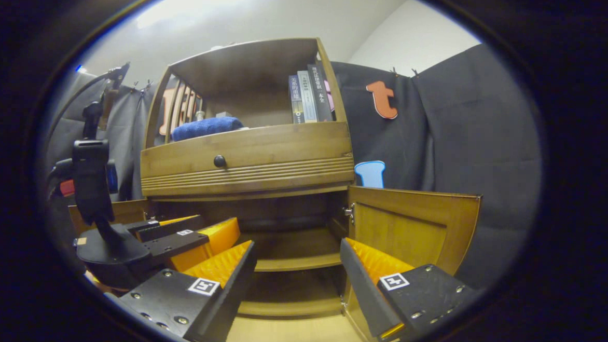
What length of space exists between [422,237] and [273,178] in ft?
0.89

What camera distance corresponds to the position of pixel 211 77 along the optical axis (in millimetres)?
514

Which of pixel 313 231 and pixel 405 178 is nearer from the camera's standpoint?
pixel 313 231

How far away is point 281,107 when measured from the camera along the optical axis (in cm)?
70.4

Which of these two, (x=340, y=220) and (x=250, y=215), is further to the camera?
(x=250, y=215)

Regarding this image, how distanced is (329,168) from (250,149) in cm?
16.1

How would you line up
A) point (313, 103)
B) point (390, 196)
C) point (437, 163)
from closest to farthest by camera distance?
point (390, 196), point (313, 103), point (437, 163)

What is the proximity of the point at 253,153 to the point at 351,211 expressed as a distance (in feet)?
0.80

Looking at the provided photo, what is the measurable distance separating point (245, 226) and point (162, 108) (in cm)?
86.1

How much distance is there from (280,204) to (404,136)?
0.79m

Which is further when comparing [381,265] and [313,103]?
[313,103]

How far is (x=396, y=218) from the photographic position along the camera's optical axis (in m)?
0.20

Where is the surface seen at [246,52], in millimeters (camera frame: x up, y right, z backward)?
(470, -190, -411)

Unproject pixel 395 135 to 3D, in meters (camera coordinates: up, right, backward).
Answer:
(0.221, 0.507, -0.800)

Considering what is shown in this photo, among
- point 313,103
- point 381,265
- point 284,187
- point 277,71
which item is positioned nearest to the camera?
point 381,265

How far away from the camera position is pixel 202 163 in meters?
0.31

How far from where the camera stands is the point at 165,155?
301mm

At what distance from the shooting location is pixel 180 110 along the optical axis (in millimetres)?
482

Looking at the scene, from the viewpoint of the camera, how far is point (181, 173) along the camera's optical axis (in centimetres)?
30.4

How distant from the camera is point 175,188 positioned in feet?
0.99

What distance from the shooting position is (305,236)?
0.58 metres

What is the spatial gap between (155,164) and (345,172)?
464 millimetres

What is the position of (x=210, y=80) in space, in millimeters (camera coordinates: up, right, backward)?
(449, -396, -534)
